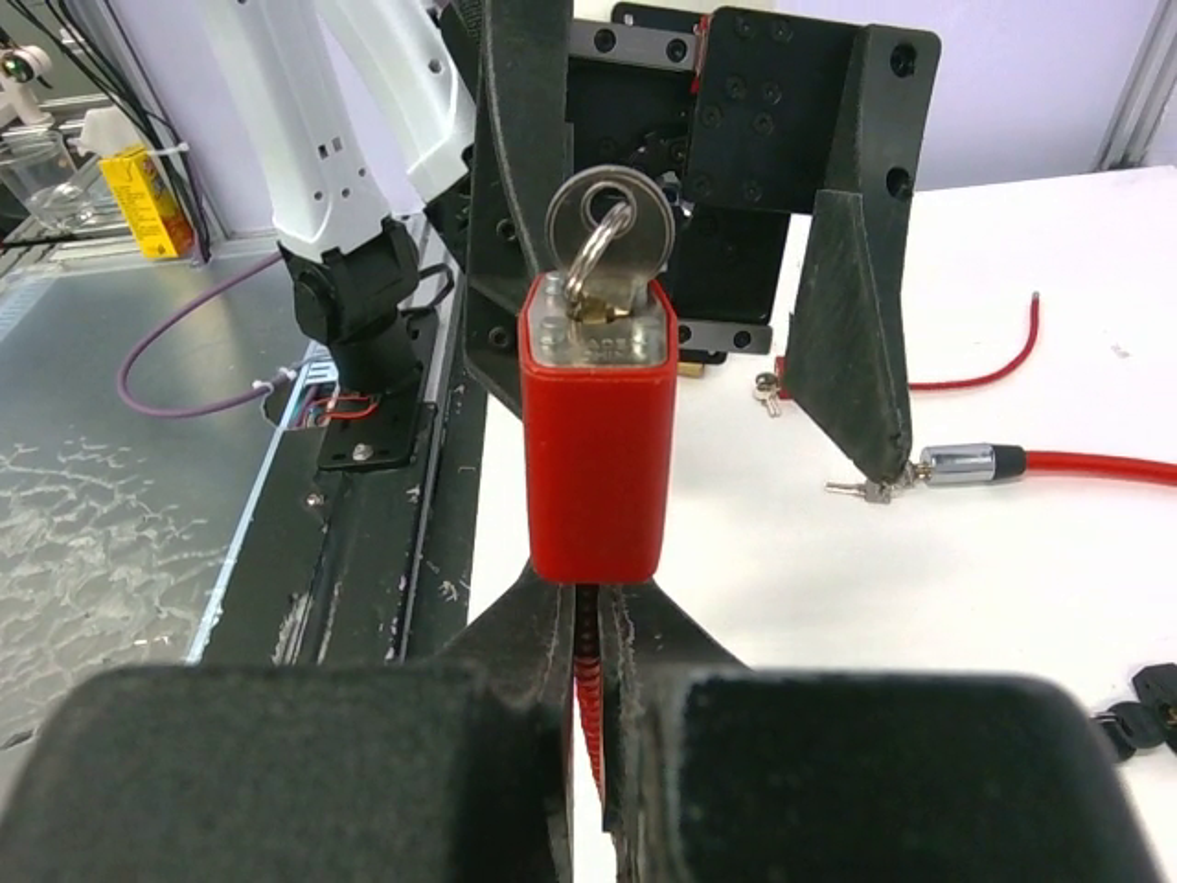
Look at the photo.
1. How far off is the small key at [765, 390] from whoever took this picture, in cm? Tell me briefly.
Maybe 54.7 centimetres.
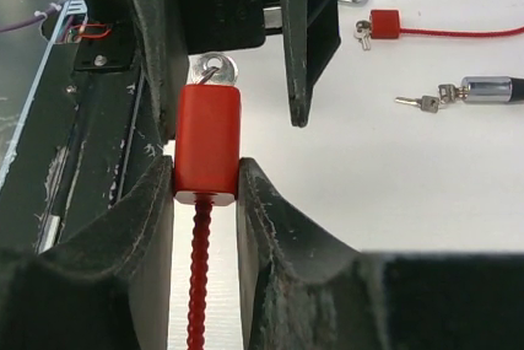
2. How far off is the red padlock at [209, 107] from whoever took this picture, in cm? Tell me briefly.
Maybe 13.2 centimetres.
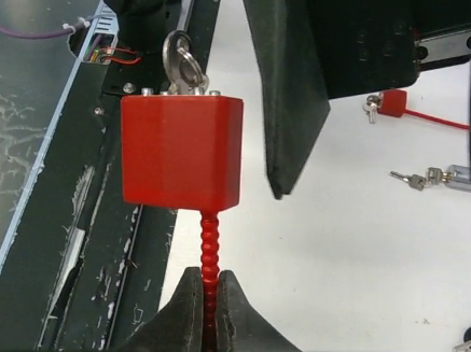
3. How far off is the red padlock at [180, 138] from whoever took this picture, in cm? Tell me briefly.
Maybe 10.9 centimetres.
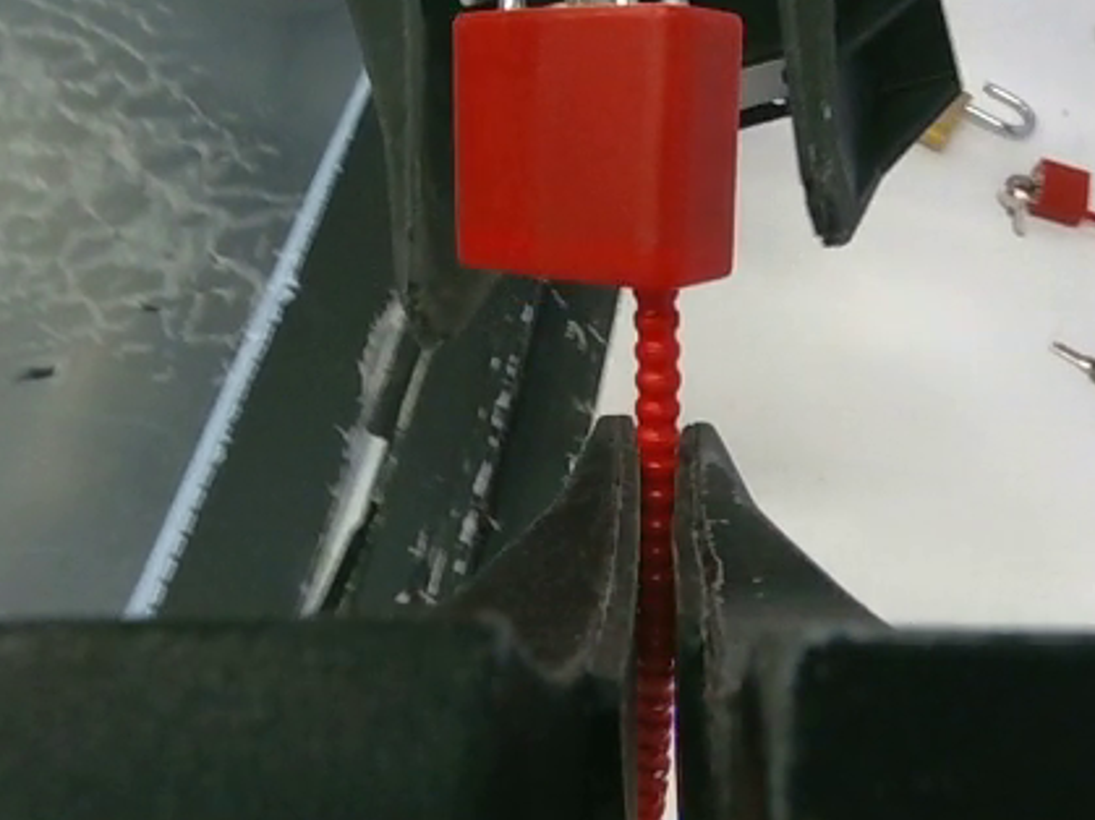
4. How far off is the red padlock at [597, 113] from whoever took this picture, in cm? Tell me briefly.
Maybe 11.0 centimetres.
